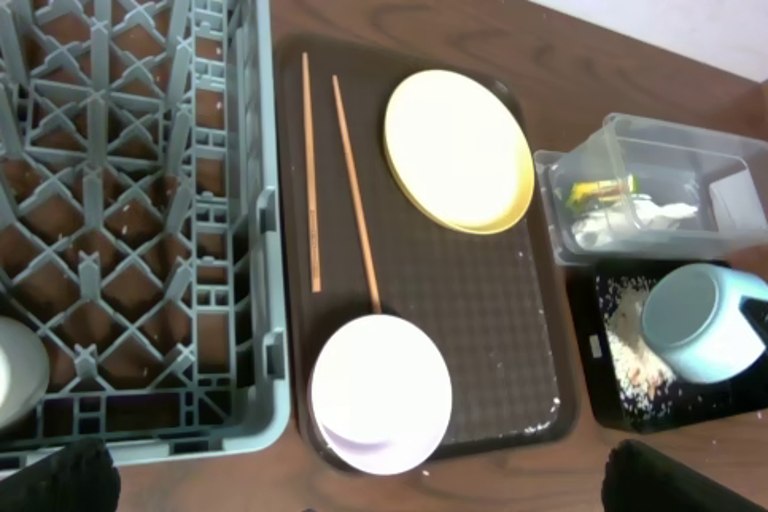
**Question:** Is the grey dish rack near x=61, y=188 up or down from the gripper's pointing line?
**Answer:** Move the gripper down.

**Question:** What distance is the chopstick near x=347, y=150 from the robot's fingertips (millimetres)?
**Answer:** I'd put it at 427 millimetres.

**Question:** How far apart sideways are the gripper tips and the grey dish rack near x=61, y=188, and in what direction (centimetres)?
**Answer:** That's 20.8 centimetres to the left.

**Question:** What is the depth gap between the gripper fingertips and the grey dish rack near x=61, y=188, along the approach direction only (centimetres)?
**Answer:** Around 28.7 centimetres forward.

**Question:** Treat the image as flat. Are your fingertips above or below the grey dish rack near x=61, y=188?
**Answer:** The fingertips appear below the grey dish rack near x=61, y=188 in the image.

